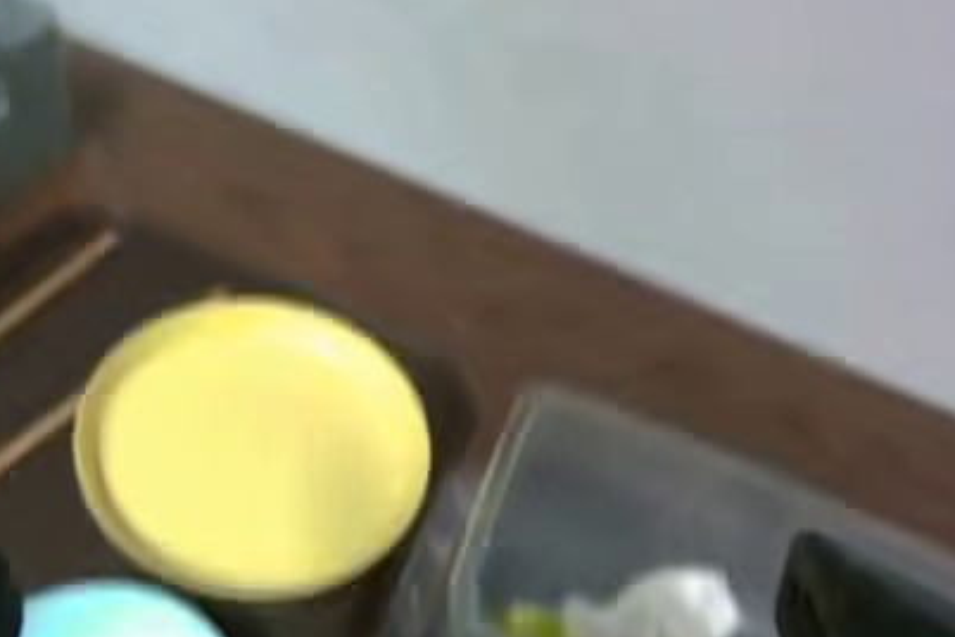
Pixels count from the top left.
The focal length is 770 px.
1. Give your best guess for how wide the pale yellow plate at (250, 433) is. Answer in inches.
For the pale yellow plate at (250, 433), the width is 7.3 in.
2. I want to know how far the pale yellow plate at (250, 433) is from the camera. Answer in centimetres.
The distance from the camera to the pale yellow plate at (250, 433) is 42.7 cm.
